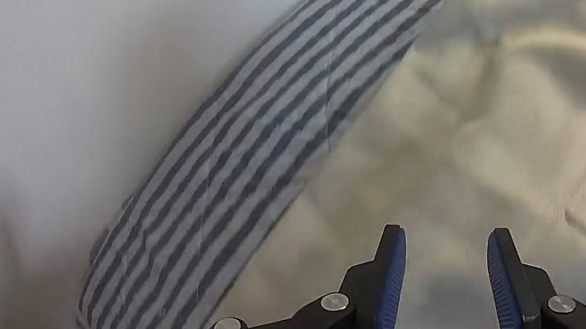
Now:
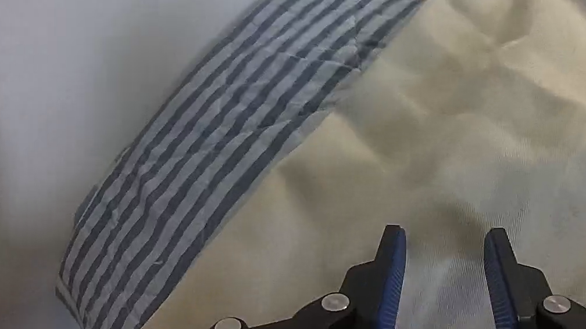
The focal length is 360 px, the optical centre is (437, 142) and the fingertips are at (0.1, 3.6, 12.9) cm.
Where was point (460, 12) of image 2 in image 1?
[425, 84]
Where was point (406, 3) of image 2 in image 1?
[377, 65]
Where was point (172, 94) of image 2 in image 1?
[169, 149]
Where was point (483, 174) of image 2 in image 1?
[426, 271]
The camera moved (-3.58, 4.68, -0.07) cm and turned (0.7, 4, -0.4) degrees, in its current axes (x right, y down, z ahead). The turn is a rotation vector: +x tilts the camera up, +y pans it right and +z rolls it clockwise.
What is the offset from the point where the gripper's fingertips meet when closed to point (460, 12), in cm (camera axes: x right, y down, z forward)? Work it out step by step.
Match in image 1: (425, 84)
Lens distortion: too large to triangulate
Depth by eye: about 21.6 cm
Right of the camera: about 1.5 cm
Down from the camera: about -8.2 cm
From the fingertips = (right, down, depth) - fingertips = (1.5, -8.2, 21.6) - (0.1, 3.6, 12.9) = (1.4, -11.8, 8.7) cm
Between the fingers? no
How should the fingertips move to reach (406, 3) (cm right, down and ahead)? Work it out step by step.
Match in image 1: (377, 65)
Lens distortion: too large to triangulate
Depth by eye: about 23.6 cm
Right of the camera: about -2.1 cm
Down from the camera: about -9.6 cm
From the fingertips = (right, down, depth) - fingertips = (-2.1, -9.6, 23.6) - (0.1, 3.6, 12.9) = (-2.2, -13.2, 10.7) cm
Between the fingers? no
